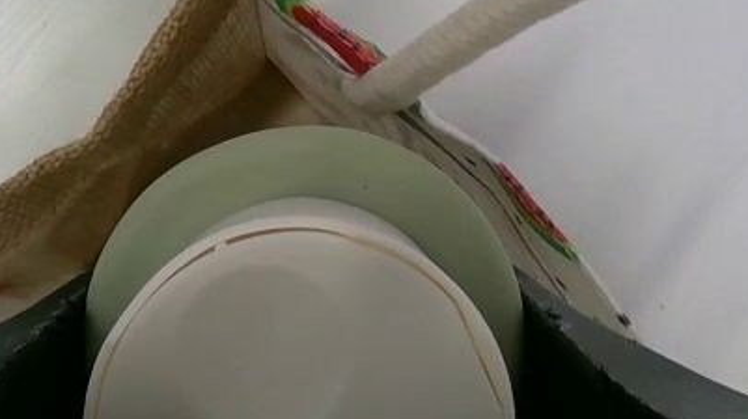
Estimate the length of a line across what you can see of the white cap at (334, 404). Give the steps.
True size ~ 4.9 cm
Edges: (86, 404), (512, 404)
Apparent size = 512 - 86 = 426 px
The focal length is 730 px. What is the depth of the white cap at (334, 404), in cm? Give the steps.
Depth = focal length * true size / apparent size = 730 * 4.9 / 426 = 8.4 cm
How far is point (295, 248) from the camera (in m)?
0.08
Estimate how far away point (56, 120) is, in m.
0.31
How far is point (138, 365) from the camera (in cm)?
8.1
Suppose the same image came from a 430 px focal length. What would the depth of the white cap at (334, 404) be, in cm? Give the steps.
Depth = focal length * true size / apparent size = 430 * 4.9 / 426 = 4.9 cm
